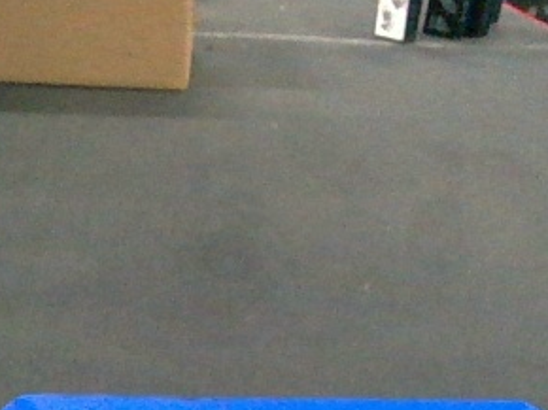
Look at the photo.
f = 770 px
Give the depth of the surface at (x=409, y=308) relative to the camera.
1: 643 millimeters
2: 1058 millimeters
1: 643 millimeters
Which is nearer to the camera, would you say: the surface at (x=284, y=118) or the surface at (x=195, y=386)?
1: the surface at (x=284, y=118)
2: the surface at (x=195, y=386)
2: the surface at (x=195, y=386)
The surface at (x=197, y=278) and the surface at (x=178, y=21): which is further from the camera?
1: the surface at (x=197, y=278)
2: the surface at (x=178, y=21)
2: the surface at (x=178, y=21)
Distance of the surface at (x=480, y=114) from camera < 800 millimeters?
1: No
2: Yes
1: No
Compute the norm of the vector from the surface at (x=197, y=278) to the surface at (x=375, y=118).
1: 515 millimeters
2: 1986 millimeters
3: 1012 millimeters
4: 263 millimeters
1: 515 millimeters
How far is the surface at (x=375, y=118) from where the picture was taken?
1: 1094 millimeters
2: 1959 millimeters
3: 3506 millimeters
1: 1094 millimeters
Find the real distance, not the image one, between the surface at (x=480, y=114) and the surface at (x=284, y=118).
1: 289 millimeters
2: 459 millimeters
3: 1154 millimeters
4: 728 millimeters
1: 289 millimeters
